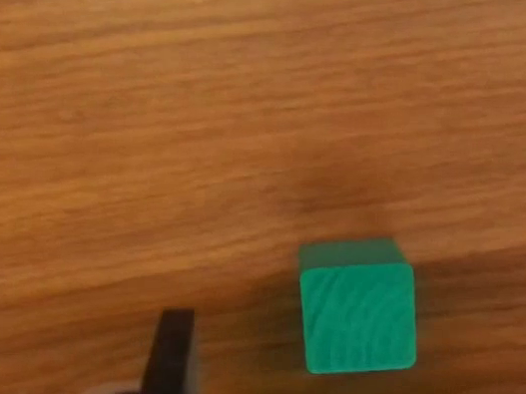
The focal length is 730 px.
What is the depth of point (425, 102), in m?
0.211
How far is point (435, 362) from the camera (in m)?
0.231
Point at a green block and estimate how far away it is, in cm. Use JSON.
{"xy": [356, 271], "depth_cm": 19.3}
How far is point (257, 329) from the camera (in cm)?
23.1
